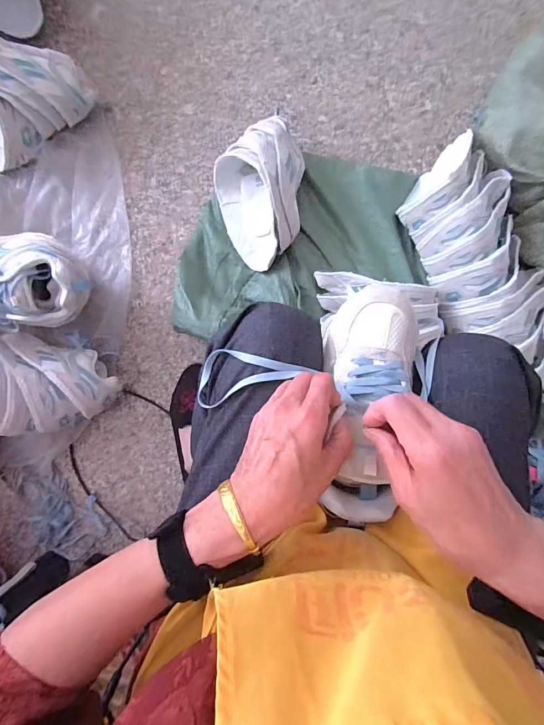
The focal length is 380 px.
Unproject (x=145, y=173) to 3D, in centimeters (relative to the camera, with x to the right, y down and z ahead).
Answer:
(-27.7, -41.4, 82.5)

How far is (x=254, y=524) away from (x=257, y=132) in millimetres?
695

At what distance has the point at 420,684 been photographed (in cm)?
16.0

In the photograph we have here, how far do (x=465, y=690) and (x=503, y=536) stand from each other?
114mm

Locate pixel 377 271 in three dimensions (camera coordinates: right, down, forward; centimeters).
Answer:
(21.9, -18.8, 77.7)

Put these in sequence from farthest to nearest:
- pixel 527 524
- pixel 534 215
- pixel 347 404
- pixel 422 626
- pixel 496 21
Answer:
pixel 496 21, pixel 534 215, pixel 347 404, pixel 527 524, pixel 422 626

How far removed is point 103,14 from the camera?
2.817 ft

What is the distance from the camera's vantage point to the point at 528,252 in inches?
29.48

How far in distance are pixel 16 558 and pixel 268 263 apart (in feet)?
2.520

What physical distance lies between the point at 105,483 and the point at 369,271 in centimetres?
69.9

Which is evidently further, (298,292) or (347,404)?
(298,292)

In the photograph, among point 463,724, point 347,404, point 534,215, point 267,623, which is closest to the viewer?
point 463,724

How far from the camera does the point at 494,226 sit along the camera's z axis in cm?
67.1

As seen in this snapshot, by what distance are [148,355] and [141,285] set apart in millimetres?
150

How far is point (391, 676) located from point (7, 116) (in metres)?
1.001

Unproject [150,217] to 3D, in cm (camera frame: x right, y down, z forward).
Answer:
(-26.6, -31.5, 81.9)

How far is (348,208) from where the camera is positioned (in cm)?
79.4

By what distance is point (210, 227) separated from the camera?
793 millimetres

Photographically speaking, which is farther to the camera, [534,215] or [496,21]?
[496,21]

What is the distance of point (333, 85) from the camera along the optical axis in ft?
2.719

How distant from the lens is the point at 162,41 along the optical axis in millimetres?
851

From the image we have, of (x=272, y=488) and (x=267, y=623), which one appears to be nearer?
(x=267, y=623)

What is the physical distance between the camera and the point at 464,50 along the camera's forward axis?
82.3 cm
